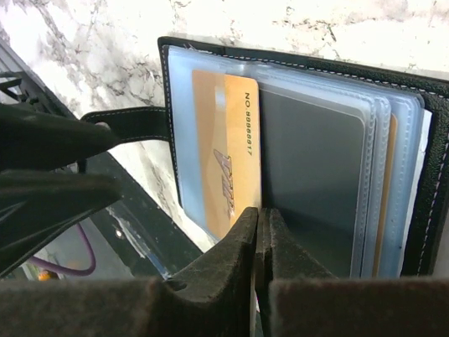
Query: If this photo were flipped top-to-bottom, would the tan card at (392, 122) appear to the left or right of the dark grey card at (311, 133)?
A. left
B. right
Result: B
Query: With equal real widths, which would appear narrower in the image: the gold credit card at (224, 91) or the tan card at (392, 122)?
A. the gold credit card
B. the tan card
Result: A
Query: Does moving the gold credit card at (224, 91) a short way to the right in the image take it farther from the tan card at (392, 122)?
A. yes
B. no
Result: B
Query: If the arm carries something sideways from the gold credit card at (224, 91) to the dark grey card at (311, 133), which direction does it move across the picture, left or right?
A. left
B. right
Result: B
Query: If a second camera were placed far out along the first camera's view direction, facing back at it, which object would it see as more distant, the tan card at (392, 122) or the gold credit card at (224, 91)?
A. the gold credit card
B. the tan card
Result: B
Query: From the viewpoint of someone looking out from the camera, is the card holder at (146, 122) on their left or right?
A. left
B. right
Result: A
